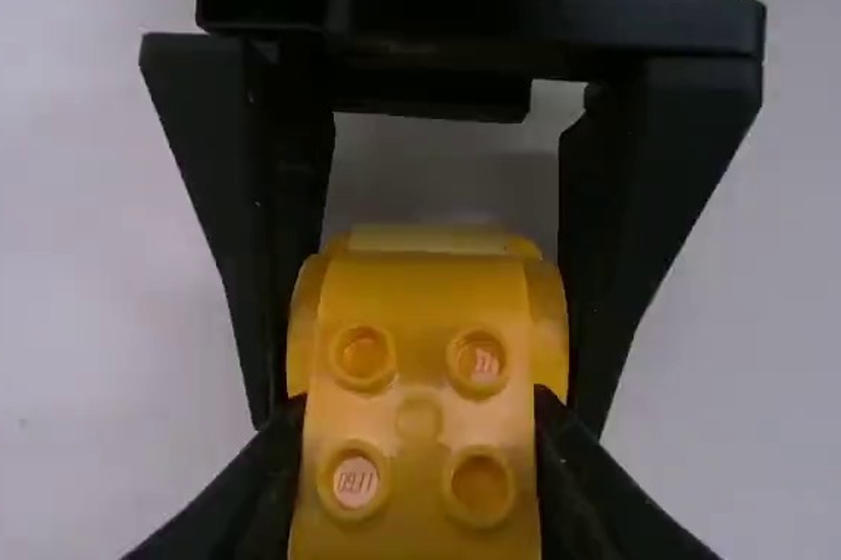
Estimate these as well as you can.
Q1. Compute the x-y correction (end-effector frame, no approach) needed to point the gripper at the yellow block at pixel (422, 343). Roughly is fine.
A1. Right 0.00 m and up 0.02 m

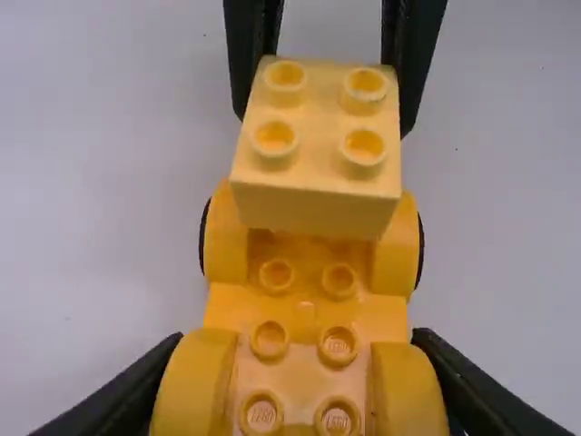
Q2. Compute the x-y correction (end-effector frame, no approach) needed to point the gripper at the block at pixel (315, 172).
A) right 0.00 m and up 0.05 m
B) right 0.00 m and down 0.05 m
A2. A)

